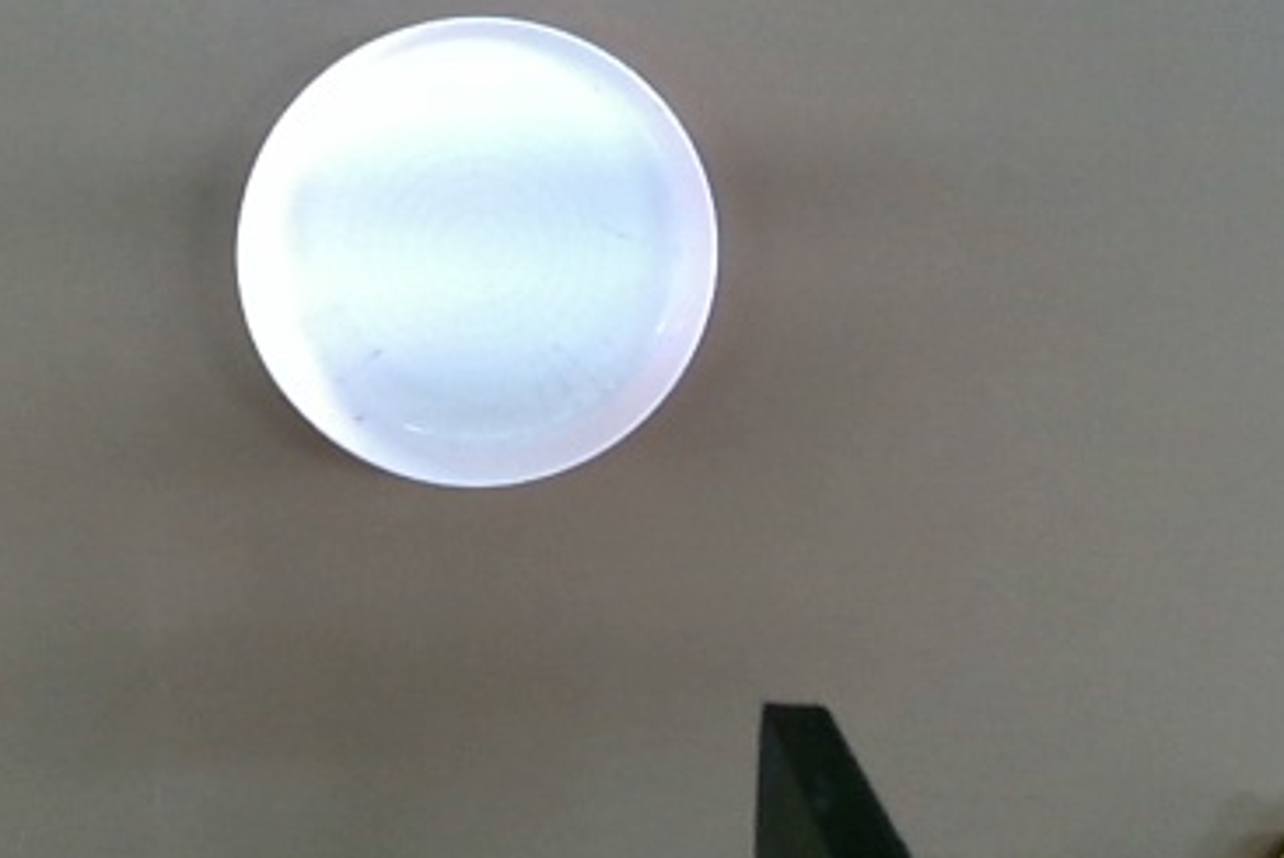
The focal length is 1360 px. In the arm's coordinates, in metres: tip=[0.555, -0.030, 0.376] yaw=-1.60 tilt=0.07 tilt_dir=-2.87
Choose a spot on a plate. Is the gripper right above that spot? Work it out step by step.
Plate: pixel (474, 222)
Spot straight below the gripper: (407, 222)
Error right in the image ≈ 0.026 m
Error up in the image ≈ 0.000 m
Image right, in the arm's axes = (cos(yaw), sin(yaw)) = (cos(-1.60), sin(-1.60)) = (-0.029, -1.000)
Image up, in the arm's axes = (-sin(yaw), cos(yaw)) = (1.000, -0.029)
Move = error right · image right + error up · image up = 0.026 · (-0.029, -1.000) + 0.000 · (1.000, -0.029) = (-0.001, -0.026) m
Goal = tip + move = (0.555, -0.030) + (-0.001, -0.026) = (0.554, -0.056) m
Distance to move = √((-0.001)² + (-0.026)²) = 0.026 m
Lined up (within 0.02 m)? 0.026 ≥ 0.02, so no
